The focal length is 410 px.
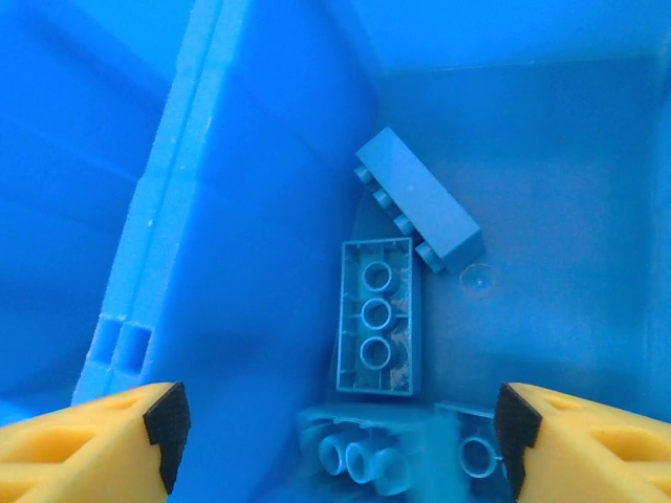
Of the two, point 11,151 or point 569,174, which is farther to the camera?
point 11,151

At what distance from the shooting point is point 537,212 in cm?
18.0

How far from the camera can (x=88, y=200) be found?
23.8 cm

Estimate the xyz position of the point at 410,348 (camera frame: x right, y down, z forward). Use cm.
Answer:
(2.8, 4.0, 16.3)

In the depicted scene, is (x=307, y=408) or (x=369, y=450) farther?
(x=307, y=408)

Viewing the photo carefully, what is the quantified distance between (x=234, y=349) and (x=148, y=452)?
5.6 cm

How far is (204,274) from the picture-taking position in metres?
0.12

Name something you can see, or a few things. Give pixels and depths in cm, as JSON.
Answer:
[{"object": "blurred light blue brick", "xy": [404, 462], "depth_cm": 13.8}]

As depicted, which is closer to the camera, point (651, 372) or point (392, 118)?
point (651, 372)

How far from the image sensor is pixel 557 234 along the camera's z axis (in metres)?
0.17

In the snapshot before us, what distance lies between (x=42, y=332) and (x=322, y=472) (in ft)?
0.56

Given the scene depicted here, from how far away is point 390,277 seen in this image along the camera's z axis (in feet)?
0.56

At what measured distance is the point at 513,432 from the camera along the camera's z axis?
86 millimetres

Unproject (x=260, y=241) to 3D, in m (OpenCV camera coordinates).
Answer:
(-0.027, -0.002, 0.140)

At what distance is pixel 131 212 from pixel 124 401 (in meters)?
0.06

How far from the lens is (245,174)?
0.425 ft

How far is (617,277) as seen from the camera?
0.532 feet

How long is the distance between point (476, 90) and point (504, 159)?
1.61 inches
